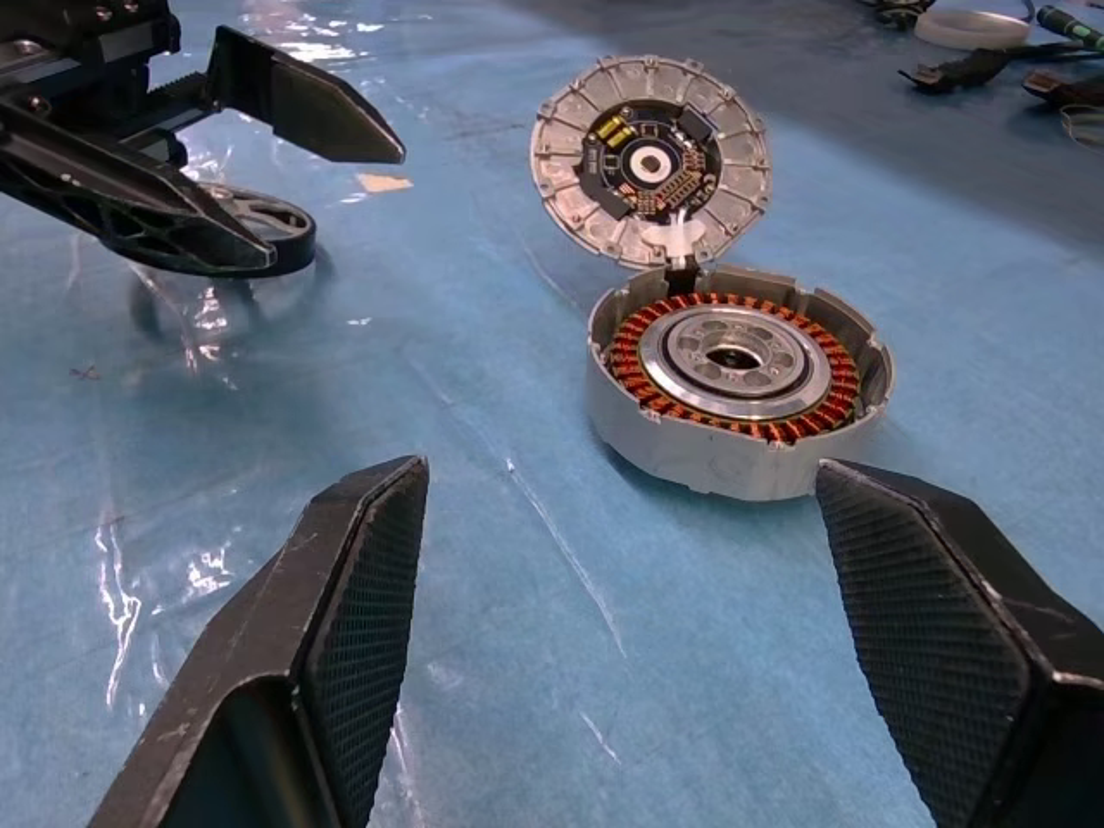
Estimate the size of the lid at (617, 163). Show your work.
Actual size ≈ 8.7 cm
Endpoints: (532, 167), (768, 156)
Size in the image = √((768 - 532)² + (167 - 156)²) = 236 px
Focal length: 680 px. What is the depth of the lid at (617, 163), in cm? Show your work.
Distance from the camera = focal length × actual size / size in the image = 680 × 8.7 / 236 = 25.1 cm
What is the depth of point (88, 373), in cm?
24.2
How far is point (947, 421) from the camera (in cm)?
23.3
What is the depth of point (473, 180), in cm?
38.3
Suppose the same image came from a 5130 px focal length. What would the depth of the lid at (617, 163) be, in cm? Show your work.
Distance from the camera = focal length × actual size / size in the image = 5130 × 8.7 / 236 = 189.1 cm
